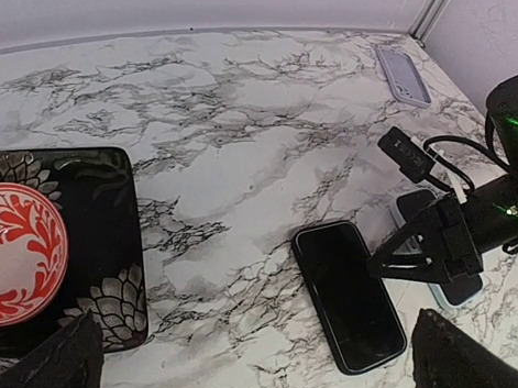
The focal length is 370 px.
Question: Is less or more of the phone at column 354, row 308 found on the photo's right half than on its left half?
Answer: more

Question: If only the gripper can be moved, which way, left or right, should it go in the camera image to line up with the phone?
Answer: right

